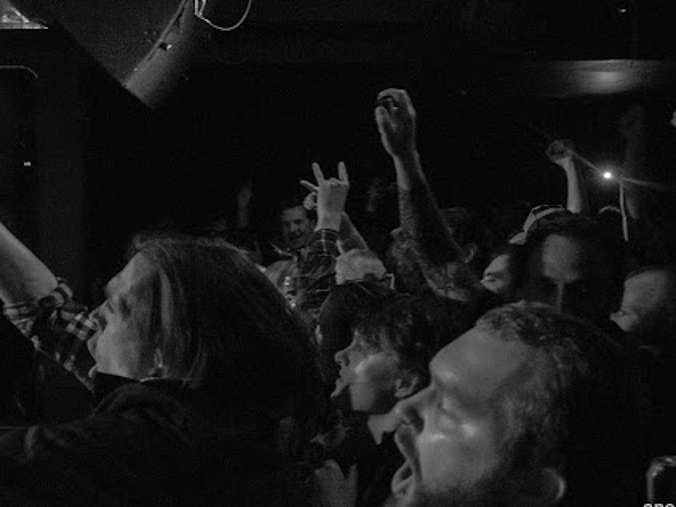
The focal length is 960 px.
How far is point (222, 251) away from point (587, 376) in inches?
27.8

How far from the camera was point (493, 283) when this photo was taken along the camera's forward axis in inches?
124

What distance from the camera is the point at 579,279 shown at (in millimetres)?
2503

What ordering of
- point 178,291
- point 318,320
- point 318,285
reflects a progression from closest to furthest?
point 178,291 < point 318,320 < point 318,285

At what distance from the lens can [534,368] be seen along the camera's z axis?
4.24 ft

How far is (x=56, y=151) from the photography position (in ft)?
16.7

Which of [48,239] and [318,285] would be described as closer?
[318,285]

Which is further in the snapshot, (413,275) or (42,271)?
(413,275)

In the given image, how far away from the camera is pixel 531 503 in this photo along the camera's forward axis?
1.23 meters

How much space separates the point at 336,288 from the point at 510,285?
1.77 feet

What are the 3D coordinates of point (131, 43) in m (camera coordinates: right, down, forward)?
(-0.70, -0.71, 3.22)

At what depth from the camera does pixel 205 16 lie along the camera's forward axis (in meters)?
3.54

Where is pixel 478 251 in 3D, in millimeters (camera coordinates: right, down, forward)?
(720, -9, 4916)

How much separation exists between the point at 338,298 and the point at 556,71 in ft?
9.37

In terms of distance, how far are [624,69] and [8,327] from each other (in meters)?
3.64

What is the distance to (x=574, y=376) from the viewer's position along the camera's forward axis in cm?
127

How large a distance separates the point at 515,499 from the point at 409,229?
6.01ft

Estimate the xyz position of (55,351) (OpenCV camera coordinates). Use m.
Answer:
(-0.66, 0.23, 2.23)

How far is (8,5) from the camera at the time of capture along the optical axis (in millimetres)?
4872

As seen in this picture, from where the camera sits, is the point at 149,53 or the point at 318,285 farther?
the point at 318,285

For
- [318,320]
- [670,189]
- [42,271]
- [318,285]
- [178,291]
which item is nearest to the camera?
[178,291]

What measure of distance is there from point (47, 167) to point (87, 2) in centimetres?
198

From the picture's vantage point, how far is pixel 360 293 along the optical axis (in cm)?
287
